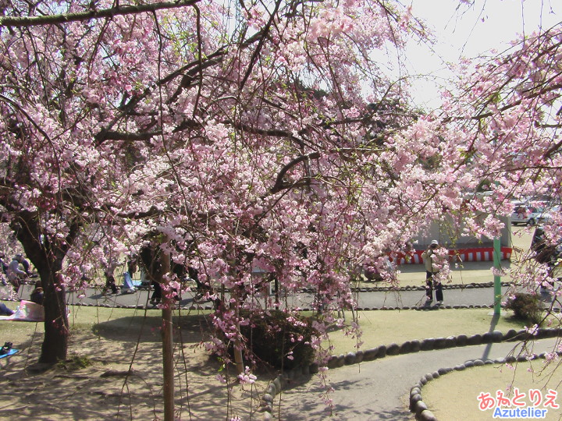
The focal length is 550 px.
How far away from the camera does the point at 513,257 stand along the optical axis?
5508mm

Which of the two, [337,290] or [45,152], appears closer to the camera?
[45,152]

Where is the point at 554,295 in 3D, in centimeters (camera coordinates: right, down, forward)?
(208, 65, 416)

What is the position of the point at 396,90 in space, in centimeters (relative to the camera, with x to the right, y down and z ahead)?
(132, -136, 621)

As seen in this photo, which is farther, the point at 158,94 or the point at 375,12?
the point at 158,94

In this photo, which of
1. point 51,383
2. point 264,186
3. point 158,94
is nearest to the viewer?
point 264,186

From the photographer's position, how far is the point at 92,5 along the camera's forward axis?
4750mm

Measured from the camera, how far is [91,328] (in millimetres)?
10172

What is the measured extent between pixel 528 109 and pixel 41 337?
8523 mm

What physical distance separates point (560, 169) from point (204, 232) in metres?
2.58

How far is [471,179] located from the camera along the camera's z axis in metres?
4.29

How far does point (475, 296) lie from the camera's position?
12.6 m

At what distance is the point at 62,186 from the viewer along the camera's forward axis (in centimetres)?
429

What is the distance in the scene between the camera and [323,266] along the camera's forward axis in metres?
4.56

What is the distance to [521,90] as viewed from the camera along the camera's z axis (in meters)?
3.79

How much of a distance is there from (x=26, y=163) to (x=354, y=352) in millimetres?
5999

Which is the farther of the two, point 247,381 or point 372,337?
point 372,337

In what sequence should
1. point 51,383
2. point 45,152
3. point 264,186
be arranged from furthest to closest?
point 51,383 → point 264,186 → point 45,152

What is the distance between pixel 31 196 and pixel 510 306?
875cm

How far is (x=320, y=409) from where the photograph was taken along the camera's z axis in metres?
6.37

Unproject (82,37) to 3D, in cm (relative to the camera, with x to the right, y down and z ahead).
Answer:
(-178, -156, 490)

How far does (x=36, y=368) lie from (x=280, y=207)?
14.9ft

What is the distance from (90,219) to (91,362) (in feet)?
12.8
